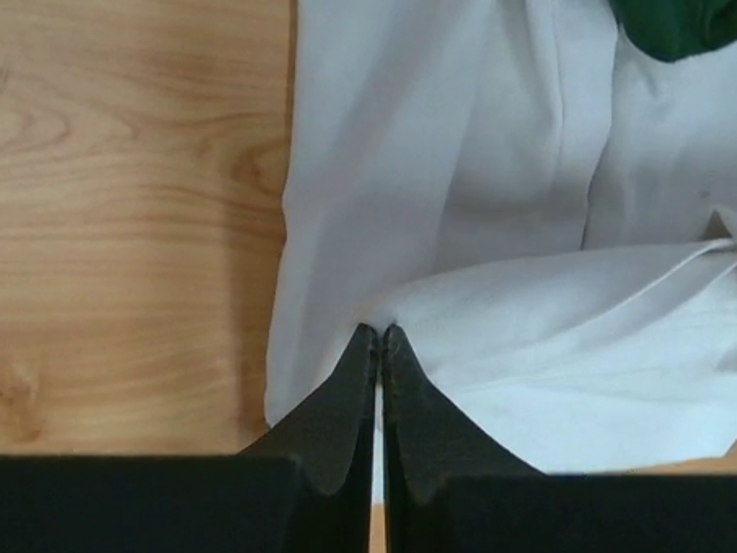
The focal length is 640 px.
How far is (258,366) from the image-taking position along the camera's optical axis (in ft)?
0.787

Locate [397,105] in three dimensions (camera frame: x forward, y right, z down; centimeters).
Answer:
(19.0, 0.9, -5.2)

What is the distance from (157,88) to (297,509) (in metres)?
0.174

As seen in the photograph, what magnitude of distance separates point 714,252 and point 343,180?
0.126m

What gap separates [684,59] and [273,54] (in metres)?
0.137

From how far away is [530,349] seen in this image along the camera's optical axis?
0.195 metres

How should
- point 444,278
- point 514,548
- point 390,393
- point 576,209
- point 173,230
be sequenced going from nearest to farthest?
1. point 514,548
2. point 390,393
3. point 444,278
4. point 173,230
5. point 576,209

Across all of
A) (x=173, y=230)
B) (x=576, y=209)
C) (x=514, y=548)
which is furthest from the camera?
(x=576, y=209)

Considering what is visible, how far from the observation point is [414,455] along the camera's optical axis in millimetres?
77

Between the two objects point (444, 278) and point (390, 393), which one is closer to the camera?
point (390, 393)

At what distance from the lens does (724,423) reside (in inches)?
10.03

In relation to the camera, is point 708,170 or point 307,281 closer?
point 307,281

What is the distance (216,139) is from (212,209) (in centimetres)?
2.3

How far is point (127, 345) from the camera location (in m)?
0.221

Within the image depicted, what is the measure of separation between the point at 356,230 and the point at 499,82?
6.5cm

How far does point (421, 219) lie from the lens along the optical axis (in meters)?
0.206

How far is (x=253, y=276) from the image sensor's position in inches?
8.74

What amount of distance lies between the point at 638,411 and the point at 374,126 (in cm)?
15.0

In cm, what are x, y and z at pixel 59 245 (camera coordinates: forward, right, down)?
(19.9, -9.6, -1.0)

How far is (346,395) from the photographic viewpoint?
101 millimetres

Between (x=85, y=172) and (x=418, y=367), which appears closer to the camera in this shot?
(x=418, y=367)

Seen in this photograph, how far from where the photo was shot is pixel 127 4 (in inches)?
6.81

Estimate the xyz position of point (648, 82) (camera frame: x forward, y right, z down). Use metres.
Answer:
(0.211, 0.095, -0.066)
